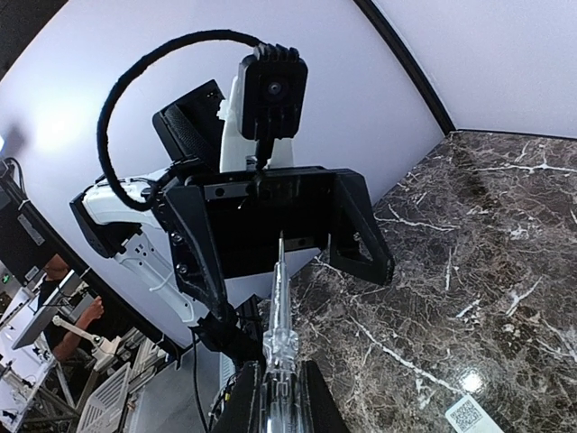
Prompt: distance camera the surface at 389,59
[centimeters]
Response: Around 71.6 cm.

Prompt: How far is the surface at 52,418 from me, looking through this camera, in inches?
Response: Around 84.3 in.

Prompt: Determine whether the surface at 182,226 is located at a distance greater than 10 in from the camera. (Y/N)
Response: N.

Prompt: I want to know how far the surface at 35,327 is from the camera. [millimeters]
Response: Around 732 mm.

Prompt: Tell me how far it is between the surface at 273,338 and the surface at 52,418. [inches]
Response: Around 147.4 in.

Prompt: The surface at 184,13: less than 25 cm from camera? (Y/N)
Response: N.

